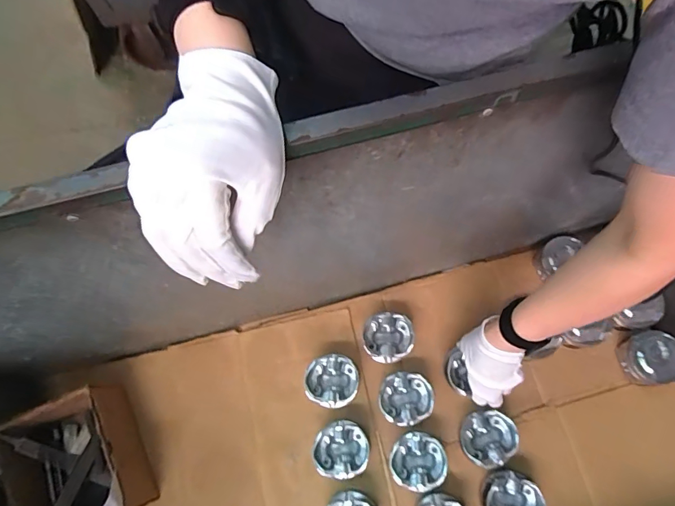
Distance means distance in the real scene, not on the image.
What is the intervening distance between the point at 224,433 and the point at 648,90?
69.8 cm

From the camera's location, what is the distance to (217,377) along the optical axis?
0.723m

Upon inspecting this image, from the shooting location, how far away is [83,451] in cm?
64.6

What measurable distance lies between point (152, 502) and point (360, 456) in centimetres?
32.6

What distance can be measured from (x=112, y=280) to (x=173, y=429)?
13.95 inches

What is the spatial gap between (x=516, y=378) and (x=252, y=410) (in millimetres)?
422

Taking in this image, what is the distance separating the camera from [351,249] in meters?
0.533

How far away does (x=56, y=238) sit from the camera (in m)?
0.355

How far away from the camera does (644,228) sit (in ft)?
0.997

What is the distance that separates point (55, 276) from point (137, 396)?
0.369 m

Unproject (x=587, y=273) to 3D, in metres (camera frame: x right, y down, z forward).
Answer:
(0.225, 0.019, 0.361)

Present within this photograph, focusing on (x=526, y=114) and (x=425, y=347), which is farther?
(x=425, y=347)

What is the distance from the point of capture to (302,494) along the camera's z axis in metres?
0.647

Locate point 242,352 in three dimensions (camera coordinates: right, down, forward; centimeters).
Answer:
(-16.0, 17.4, 73.5)

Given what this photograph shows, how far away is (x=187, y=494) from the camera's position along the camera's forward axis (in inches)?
25.88

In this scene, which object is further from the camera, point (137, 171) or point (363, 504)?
point (363, 504)

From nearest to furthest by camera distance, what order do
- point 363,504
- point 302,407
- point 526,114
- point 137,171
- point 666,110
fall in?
1. point 666,110
2. point 137,171
3. point 526,114
4. point 363,504
5. point 302,407

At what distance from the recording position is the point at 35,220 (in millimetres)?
328

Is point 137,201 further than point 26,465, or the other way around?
point 26,465

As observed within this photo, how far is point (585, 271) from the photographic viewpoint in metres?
0.364

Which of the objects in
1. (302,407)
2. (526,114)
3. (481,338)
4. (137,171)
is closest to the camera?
(137,171)

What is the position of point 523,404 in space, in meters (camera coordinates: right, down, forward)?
(0.313, 0.255, 0.665)

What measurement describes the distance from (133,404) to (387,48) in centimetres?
65.2
